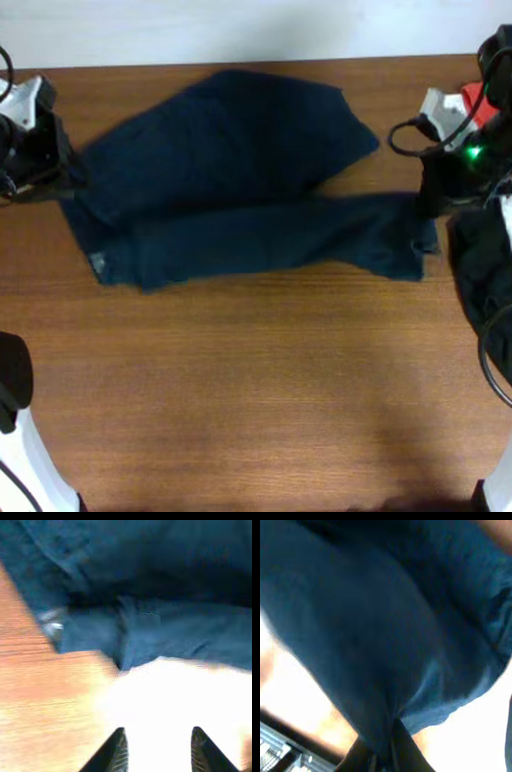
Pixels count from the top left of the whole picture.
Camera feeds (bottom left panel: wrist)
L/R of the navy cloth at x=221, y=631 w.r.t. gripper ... right
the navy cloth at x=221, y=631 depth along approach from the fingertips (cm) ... 19.6
